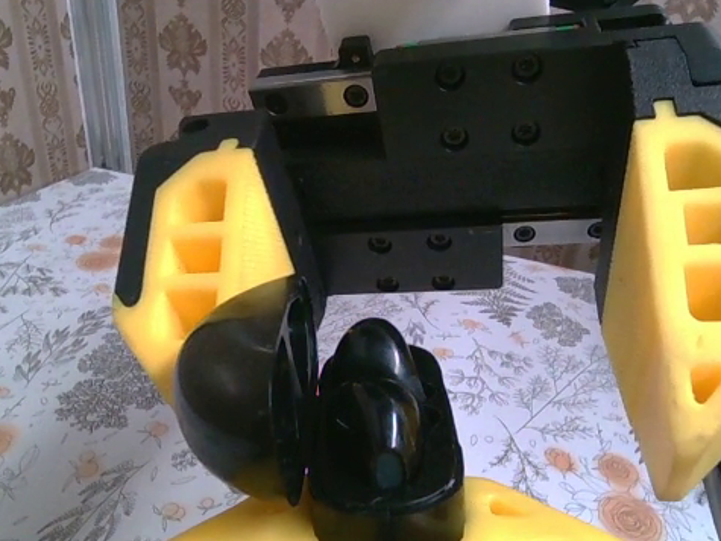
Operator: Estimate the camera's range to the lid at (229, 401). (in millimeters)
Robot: About 68 mm
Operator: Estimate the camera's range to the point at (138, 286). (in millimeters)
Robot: About 111 mm
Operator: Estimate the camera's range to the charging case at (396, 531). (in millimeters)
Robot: About 66 mm
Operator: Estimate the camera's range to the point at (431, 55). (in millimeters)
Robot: About 123 mm
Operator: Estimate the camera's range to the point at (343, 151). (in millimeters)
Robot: About 147 mm
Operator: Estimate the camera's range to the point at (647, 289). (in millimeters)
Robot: About 96 mm
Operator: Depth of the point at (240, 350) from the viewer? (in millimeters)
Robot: About 73 mm
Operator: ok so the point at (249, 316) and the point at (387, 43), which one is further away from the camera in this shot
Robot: The point at (387, 43)
